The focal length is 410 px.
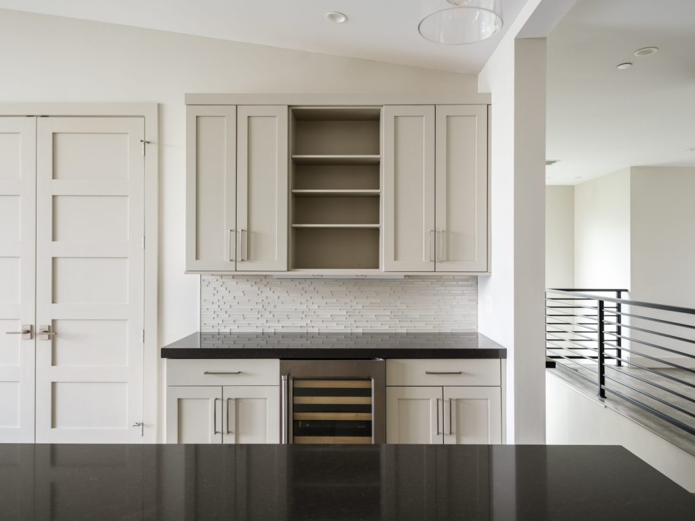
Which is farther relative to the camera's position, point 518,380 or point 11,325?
point 11,325

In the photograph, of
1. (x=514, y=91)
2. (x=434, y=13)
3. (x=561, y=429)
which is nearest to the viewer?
(x=434, y=13)

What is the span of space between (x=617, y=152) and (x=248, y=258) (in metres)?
4.90

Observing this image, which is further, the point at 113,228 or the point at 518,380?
the point at 113,228

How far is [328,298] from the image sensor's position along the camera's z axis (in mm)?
2855

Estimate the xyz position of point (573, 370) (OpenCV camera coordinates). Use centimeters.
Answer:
(222, 107, 400)

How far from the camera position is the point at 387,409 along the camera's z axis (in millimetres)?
2225

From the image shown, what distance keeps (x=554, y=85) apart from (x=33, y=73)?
3.79 metres

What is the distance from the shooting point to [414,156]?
8.24 feet

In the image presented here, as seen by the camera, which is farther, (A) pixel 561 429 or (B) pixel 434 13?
(A) pixel 561 429

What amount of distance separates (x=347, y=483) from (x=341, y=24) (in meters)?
2.45

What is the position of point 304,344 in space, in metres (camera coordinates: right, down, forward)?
(-0.25, 0.49, 2.35)

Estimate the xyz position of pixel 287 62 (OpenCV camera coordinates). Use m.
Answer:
(-0.41, -1.37, 2.82)

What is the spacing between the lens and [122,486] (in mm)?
757

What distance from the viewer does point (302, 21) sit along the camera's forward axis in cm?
244

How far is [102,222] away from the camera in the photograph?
275 cm

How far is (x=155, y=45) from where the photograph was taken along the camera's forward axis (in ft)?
9.23

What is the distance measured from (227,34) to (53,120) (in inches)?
51.3

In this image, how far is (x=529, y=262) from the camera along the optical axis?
2.12 metres

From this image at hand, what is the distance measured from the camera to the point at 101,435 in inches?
106

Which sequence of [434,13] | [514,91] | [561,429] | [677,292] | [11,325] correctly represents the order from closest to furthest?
[434,13]
[514,91]
[11,325]
[561,429]
[677,292]

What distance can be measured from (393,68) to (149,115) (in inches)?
66.9

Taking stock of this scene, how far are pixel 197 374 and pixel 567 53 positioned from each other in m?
3.03
